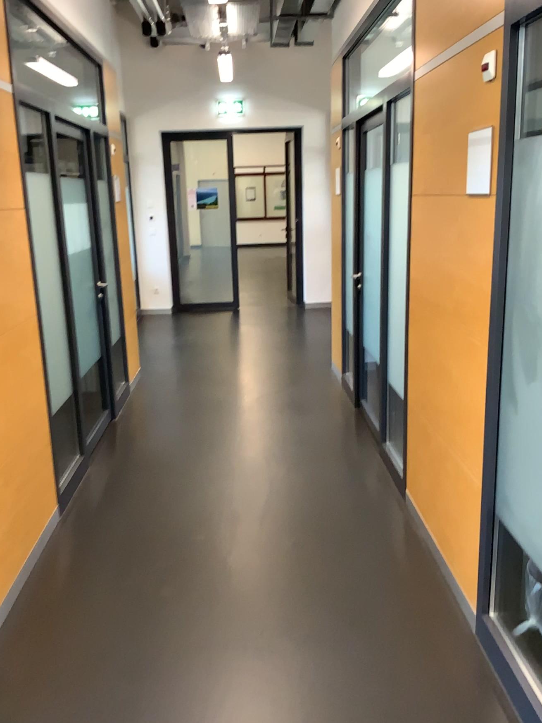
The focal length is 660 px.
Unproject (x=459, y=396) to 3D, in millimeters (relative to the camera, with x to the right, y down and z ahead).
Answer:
(708, 132, 2492)

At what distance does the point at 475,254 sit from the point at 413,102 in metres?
1.02

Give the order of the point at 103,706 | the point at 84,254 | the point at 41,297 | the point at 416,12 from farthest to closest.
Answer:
the point at 84,254
the point at 41,297
the point at 416,12
the point at 103,706

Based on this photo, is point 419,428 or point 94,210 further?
point 94,210

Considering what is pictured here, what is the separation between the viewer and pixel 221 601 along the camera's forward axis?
2.70 metres

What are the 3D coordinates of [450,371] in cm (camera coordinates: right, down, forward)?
(70, 4, 258)

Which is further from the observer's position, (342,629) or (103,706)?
(342,629)

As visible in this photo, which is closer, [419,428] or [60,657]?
[60,657]

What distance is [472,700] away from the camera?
7.09 ft

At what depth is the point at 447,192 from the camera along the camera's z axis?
8.26ft

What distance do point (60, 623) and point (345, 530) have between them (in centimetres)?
136

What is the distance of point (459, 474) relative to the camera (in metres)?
2.53

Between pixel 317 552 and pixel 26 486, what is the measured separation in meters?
1.34

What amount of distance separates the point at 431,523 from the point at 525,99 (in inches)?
70.3

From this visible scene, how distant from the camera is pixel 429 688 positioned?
2220 mm

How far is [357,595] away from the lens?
8.92 ft

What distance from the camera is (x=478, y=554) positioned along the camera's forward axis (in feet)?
7.92

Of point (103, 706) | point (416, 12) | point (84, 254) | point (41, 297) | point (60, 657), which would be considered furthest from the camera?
point (84, 254)

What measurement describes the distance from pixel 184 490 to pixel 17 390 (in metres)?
1.24

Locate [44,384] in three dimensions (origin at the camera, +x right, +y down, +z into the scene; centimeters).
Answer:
(-110, 11, 321)

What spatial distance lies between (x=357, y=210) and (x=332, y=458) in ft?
6.03

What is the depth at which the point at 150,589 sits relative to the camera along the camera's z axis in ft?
9.17

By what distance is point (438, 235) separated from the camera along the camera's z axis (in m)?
2.67
